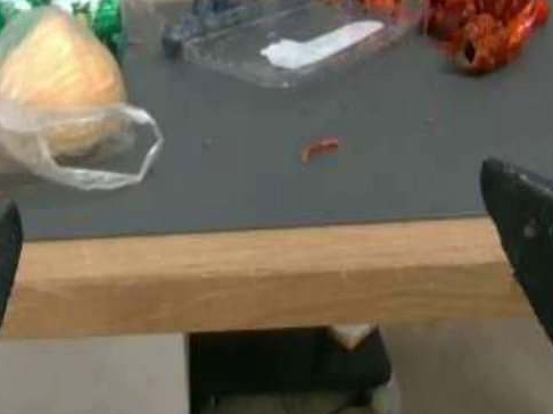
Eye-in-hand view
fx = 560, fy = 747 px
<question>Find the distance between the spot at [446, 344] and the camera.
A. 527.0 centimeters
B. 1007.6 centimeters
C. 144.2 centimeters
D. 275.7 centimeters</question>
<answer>C</answer>
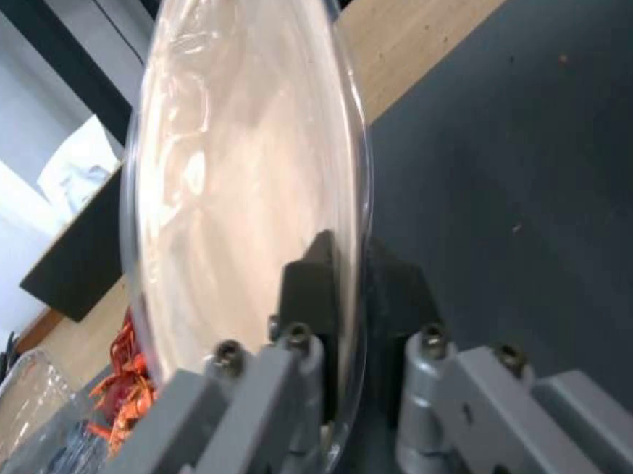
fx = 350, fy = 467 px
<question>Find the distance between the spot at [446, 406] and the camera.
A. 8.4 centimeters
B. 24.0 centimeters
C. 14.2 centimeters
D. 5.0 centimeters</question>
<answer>A</answer>
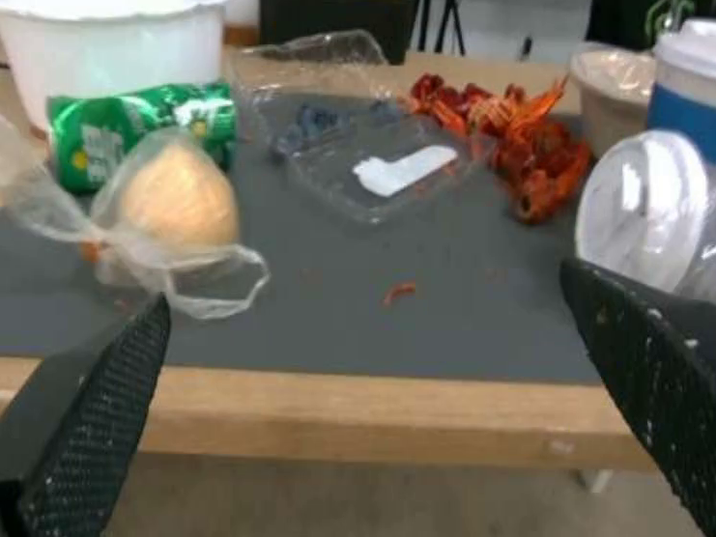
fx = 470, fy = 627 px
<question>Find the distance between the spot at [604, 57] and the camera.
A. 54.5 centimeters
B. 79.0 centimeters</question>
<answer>A</answer>
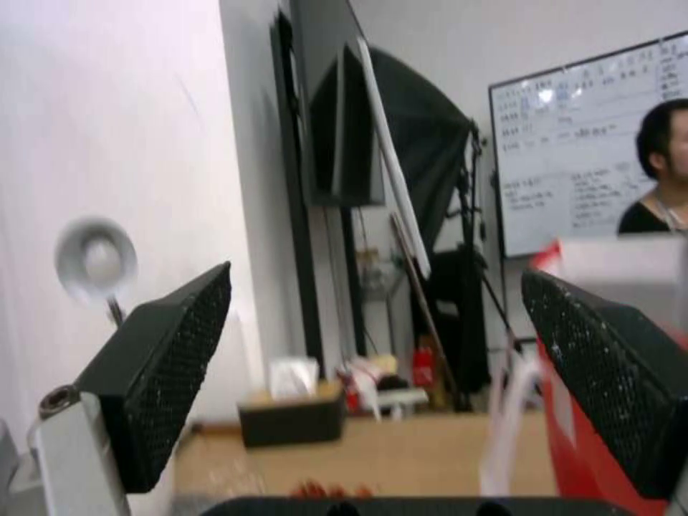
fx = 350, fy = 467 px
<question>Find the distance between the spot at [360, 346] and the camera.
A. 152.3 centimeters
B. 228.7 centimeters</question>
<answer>A</answer>
